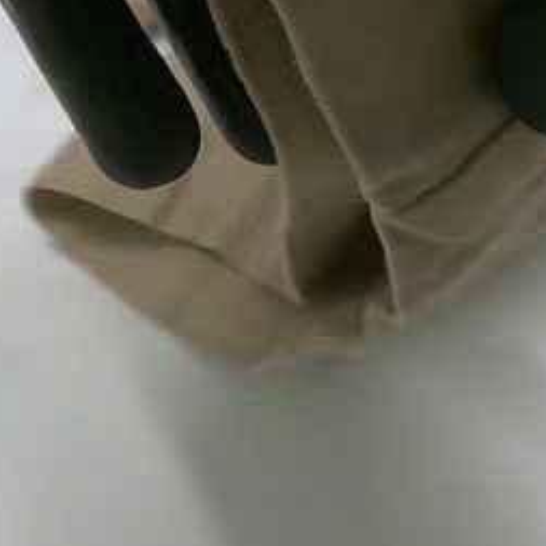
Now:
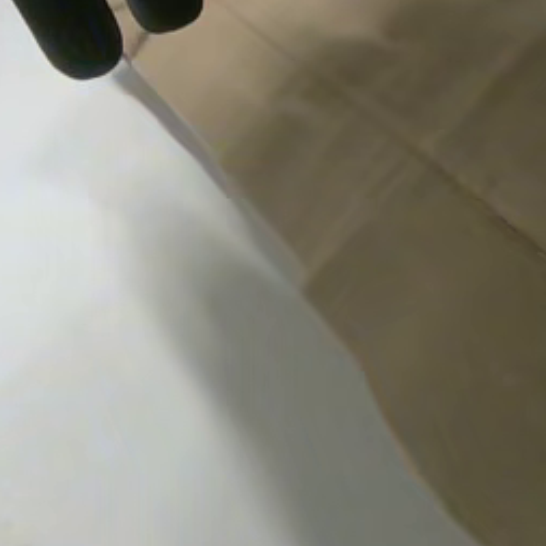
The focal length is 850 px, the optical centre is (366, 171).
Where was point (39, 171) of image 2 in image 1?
[1, 71]
